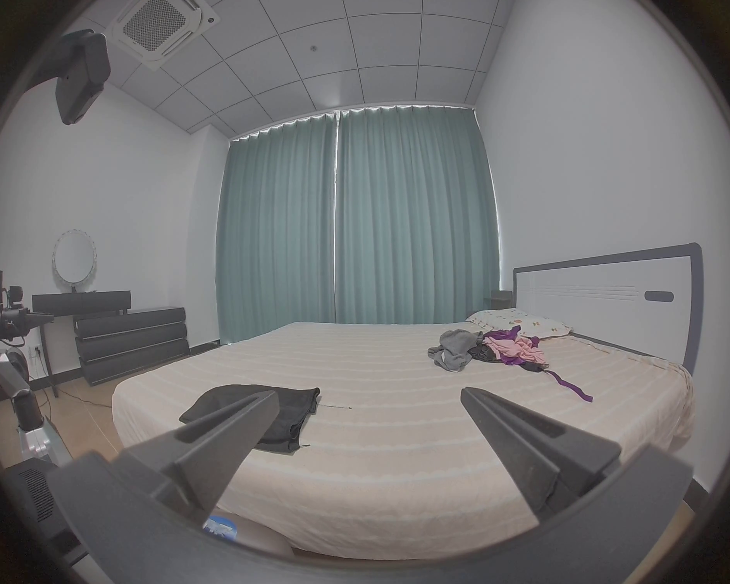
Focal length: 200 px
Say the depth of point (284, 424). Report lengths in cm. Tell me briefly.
From where the picture was taken, point (284, 424) is about 36.6 centimetres away.

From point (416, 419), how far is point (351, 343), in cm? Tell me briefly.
distance from point (416, 419) to point (351, 343) is roughly 69.4 centimetres

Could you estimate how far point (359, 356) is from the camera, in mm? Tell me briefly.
Point (359, 356) lies at roughly 866 millimetres from the camera.

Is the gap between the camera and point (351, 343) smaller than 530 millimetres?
No

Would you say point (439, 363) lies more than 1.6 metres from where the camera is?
No

